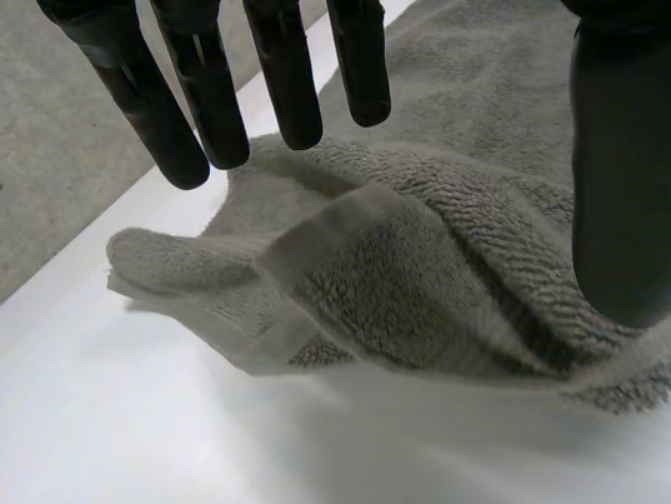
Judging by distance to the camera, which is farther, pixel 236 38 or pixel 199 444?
pixel 236 38

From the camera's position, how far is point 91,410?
0.32 m

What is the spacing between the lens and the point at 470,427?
17.7 cm

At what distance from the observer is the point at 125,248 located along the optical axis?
1.136ft

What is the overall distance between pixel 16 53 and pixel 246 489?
23.81 inches

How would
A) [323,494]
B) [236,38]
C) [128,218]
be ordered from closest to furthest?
[323,494] < [128,218] < [236,38]

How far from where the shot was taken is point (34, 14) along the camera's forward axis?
58.8 cm

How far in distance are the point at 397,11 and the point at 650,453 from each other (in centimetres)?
59.3

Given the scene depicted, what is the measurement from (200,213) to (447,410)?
1.134 ft

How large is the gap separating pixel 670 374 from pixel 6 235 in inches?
26.99

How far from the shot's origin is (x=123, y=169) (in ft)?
2.22

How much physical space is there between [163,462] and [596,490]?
7.69 inches

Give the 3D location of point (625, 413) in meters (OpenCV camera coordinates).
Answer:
(0.095, 0.053, 0.156)

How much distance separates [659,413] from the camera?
152mm

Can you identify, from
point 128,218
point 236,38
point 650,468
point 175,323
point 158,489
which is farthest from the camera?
point 236,38

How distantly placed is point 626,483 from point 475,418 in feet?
0.17

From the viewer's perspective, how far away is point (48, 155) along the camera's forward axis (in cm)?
62.0

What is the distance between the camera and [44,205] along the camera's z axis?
62.8 cm

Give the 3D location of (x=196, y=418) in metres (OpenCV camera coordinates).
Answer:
(-0.072, 0.086, 0.256)

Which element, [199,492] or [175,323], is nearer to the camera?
[199,492]

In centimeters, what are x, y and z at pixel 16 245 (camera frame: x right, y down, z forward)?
(-39.3, -0.8, 61.7)

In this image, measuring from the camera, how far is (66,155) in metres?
0.63

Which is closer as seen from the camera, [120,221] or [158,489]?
[158,489]
